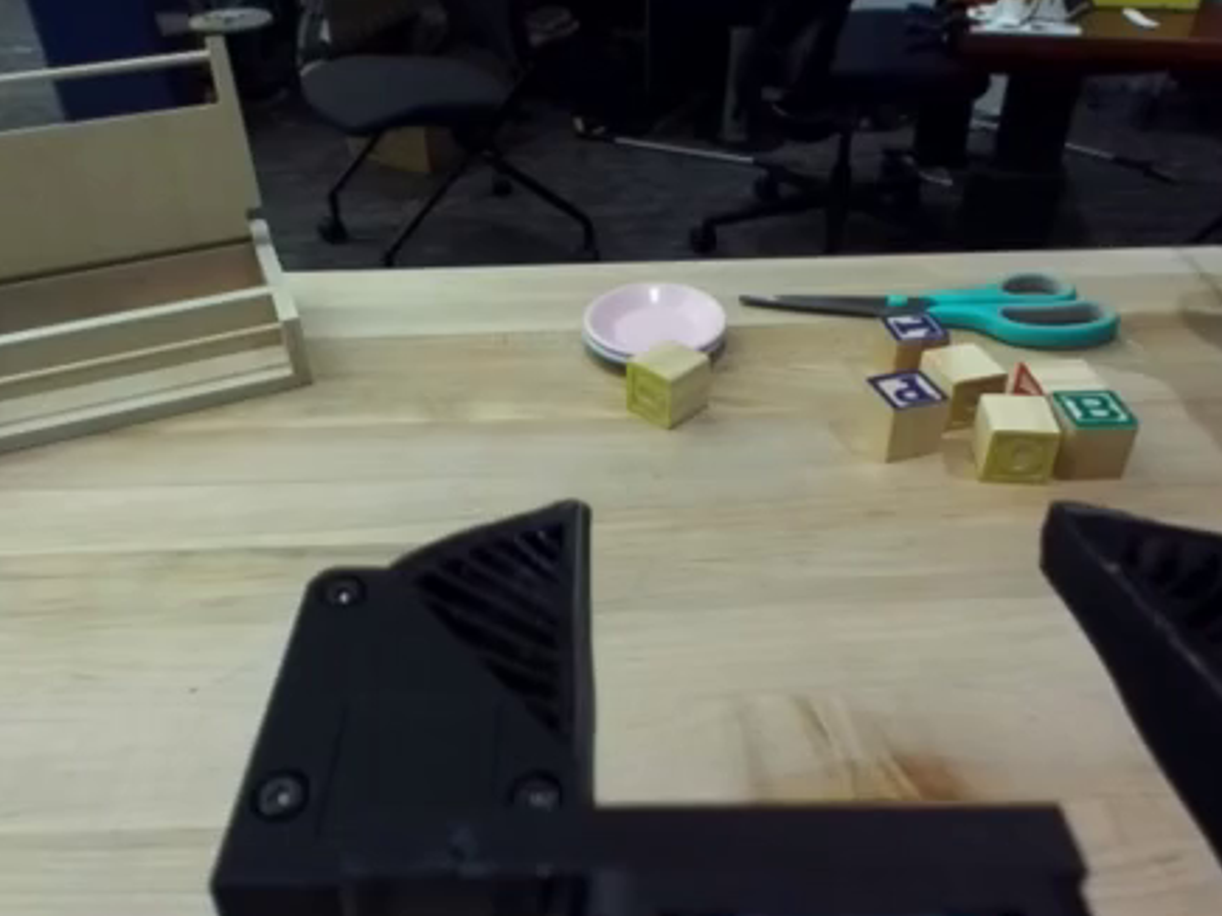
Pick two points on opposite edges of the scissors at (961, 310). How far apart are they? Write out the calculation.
Physical size ≈ 18.0 cm
Opposite edges: (793, 310), (1113, 310)
Apparent size = 1113 - 793 = 320 px
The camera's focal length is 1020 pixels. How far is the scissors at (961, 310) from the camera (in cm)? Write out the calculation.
Depth = focal length * physical size / apparent size = 1020 * 18.0 / 320 = 57.4 cm
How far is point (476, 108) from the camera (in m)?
2.402
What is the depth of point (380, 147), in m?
3.432
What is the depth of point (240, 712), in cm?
37.4
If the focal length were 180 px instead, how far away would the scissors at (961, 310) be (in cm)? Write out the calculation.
Depth = focal length * physical size / apparent size = 180 * 18.0 / 320 = 10.1 cm
